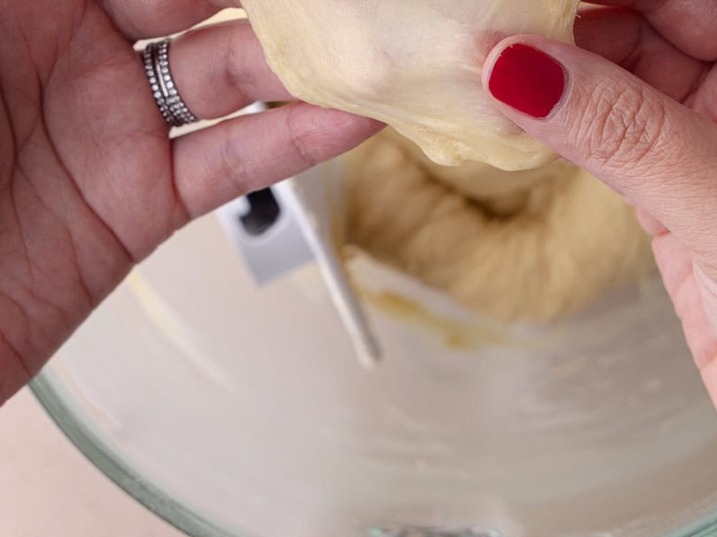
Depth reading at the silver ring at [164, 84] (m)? 0.375m
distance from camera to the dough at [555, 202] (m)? 0.438m
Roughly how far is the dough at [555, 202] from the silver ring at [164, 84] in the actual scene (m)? 0.117m
